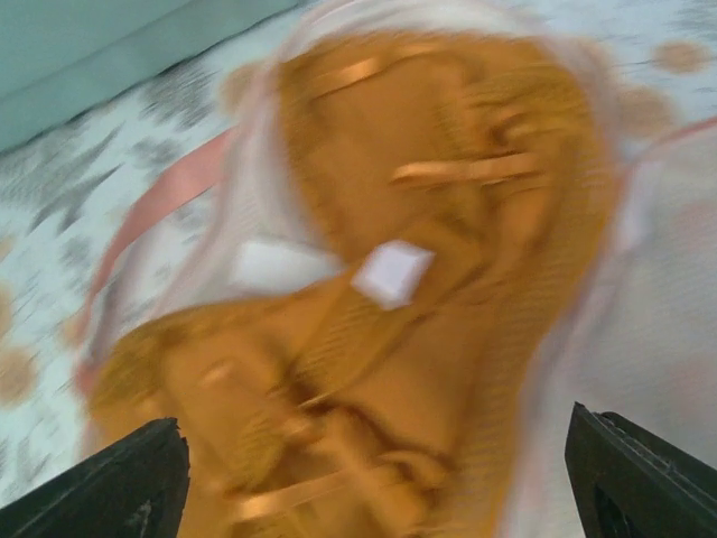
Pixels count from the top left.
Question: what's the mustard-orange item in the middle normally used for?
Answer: worn as underwear for bust support

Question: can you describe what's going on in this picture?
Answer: a mustard-orange bra is bunched up in sheer, whitish material with pink trim, lying on a pale fabric with a floral-looking print. a smooth pale teal surface shows in the top left corner, and two dark gripper fingers poke in at the bottom corners. the shot is a bit blurry.

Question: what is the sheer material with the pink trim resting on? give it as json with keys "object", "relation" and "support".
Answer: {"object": "sheer material with pink trim", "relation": "on", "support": "pale patterned fabric"}

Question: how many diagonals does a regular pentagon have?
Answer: a regular pentagon has five diagonals.

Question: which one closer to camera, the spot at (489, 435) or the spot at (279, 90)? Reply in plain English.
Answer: The spot at (489, 435) is closest.

